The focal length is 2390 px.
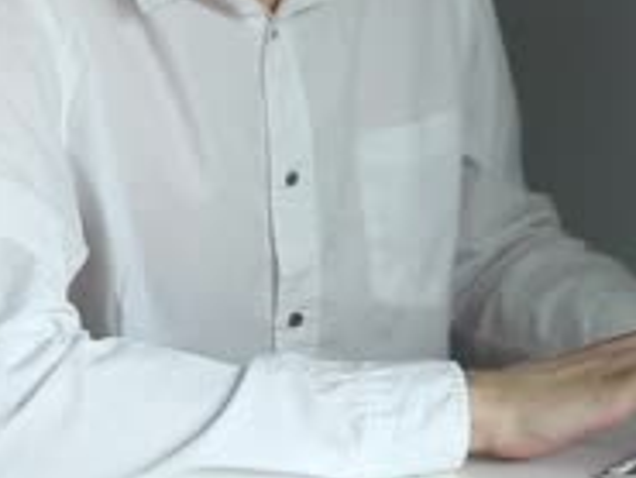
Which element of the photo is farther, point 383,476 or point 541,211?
point 541,211

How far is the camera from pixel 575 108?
2705 millimetres

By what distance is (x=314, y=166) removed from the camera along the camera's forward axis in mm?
1749

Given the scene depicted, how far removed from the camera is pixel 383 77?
71.4 inches

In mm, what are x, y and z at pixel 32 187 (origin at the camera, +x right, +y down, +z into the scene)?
(-160, -30, 1377)

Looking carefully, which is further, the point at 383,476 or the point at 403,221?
the point at 403,221

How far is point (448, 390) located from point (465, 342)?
0.62m

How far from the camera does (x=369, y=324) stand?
1.82m

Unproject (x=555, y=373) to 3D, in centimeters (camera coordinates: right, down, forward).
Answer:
(13, 7, 129)

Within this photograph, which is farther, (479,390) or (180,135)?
(180,135)

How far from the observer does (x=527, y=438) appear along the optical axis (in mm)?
1271

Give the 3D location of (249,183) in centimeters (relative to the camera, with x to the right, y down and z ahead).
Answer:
(-5, -4, 172)

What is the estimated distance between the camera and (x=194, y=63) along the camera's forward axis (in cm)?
167

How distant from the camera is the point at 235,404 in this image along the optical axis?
1.24 metres

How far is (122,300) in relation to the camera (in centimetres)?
167

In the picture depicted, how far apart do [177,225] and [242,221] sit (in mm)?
51

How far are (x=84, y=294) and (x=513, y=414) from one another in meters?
0.49

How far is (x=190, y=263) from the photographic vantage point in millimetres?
1707

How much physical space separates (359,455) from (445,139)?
0.64 metres

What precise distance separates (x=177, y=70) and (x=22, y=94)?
0.24 m

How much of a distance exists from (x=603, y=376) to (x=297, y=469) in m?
0.17
